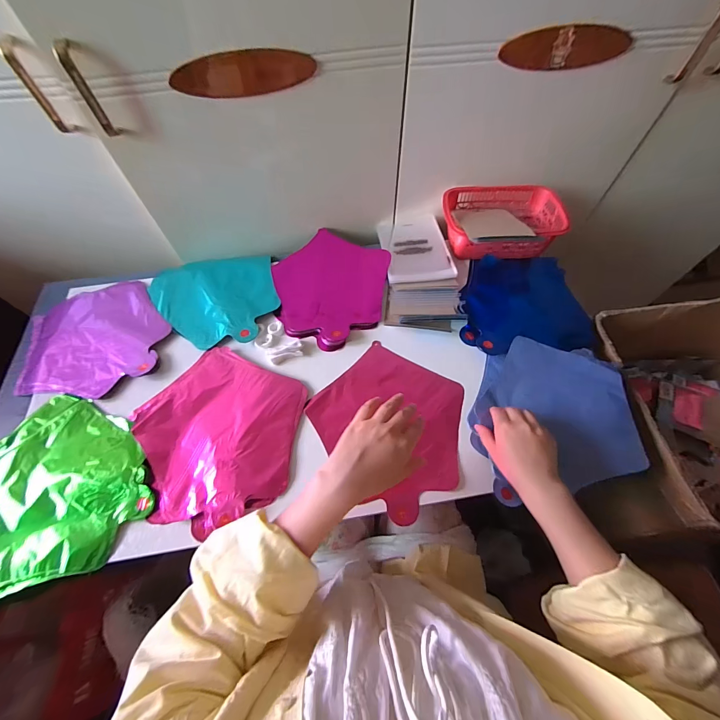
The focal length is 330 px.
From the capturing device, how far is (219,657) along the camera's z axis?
27.1 cm

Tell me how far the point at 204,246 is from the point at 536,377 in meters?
0.697

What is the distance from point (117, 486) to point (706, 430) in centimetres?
118.8

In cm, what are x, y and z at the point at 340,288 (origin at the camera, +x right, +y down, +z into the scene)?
(-3.6, -13.5, 61.4)

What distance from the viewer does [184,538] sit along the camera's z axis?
0.426 meters

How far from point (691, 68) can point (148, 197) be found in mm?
945

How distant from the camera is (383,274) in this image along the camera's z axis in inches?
24.36

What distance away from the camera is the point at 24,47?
41.1cm

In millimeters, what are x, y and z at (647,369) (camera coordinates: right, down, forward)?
(763, 26, 867)

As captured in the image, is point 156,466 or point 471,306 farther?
point 471,306

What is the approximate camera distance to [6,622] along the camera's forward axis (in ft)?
2.479

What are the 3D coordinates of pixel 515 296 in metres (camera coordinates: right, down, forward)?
(0.295, -0.121, 0.621)

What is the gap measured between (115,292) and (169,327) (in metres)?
0.142

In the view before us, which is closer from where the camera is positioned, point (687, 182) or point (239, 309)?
point (239, 309)

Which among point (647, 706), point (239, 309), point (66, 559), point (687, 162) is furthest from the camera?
point (687, 162)

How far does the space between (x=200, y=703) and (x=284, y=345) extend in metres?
0.416

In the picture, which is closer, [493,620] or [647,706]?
[647,706]

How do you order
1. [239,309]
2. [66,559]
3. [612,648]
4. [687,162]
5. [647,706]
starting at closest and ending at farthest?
1. [647,706]
2. [612,648]
3. [66,559]
4. [239,309]
5. [687,162]

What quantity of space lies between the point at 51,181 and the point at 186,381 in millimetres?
869

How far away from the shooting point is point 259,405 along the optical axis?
19.72 inches

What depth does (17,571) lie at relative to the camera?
0.412 meters

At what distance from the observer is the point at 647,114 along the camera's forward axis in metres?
0.597

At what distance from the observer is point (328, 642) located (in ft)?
0.932
